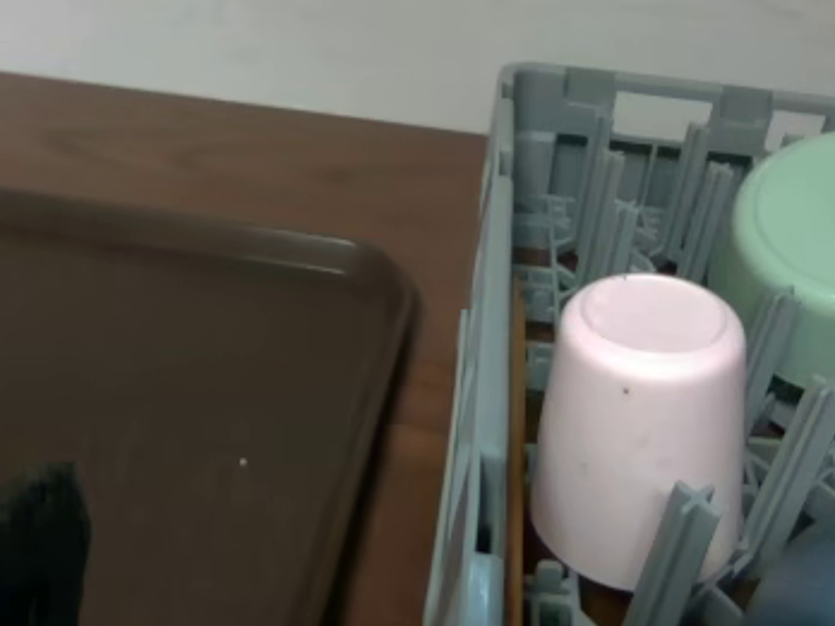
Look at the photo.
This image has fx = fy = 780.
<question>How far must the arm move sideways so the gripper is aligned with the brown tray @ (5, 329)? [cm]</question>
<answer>21.3 cm to the left.</answer>
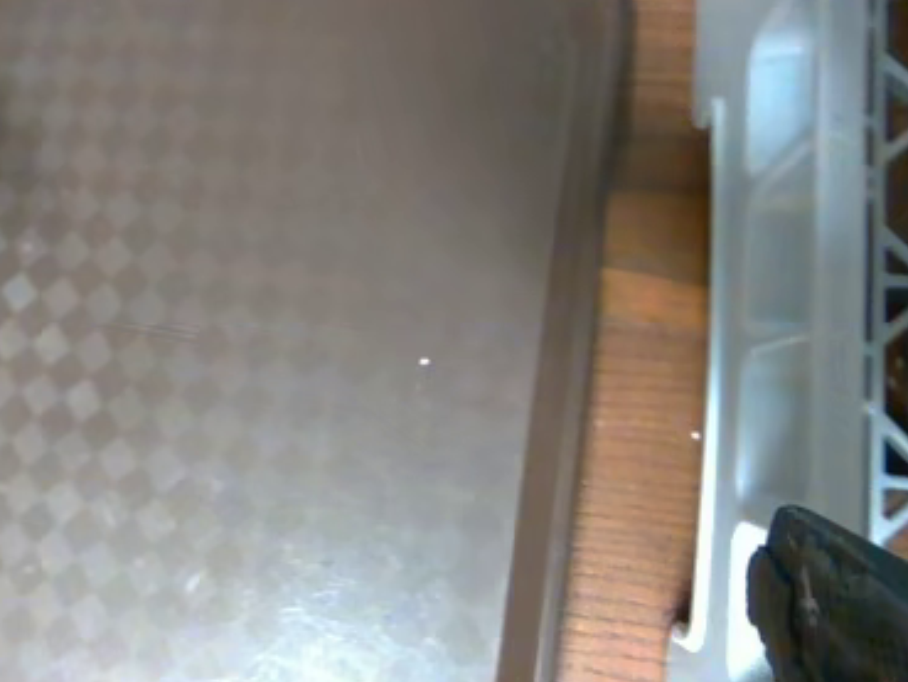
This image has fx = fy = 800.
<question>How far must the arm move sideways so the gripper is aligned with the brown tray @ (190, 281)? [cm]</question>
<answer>5.8 cm to the left.</answer>
